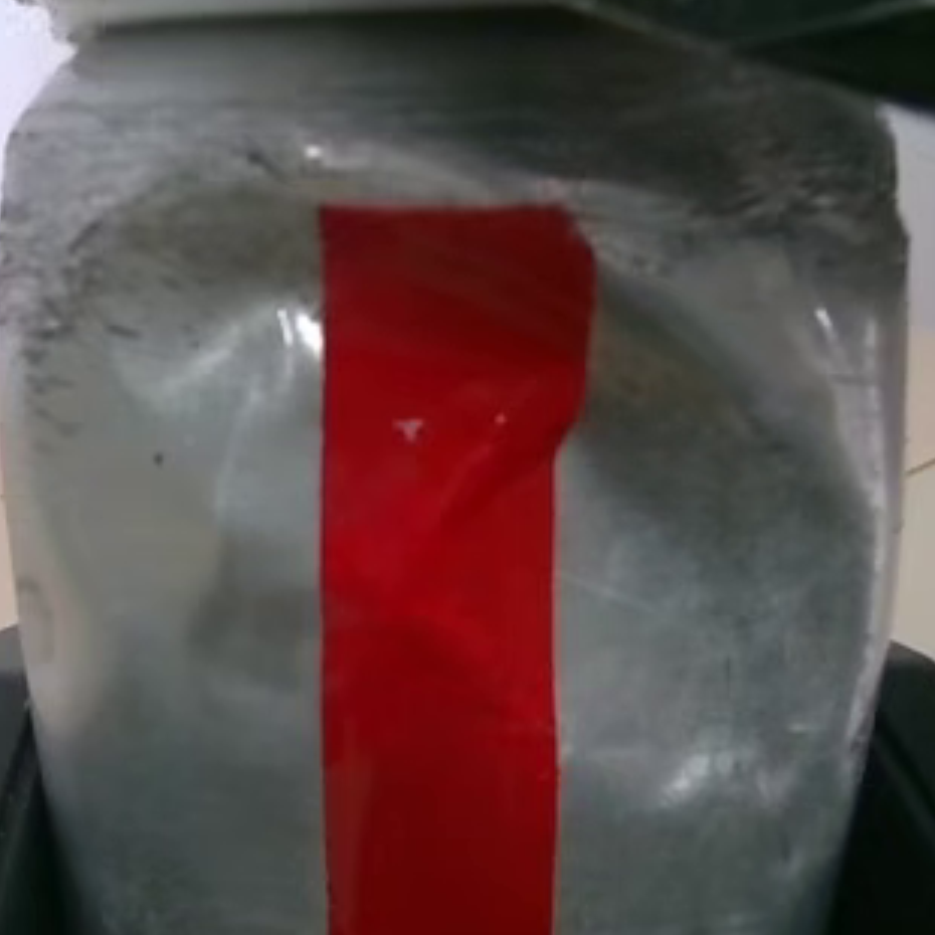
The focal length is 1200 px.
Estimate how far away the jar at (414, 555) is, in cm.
6.2
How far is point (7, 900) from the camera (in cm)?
6.3
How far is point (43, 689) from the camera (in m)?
0.066
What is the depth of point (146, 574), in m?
0.060
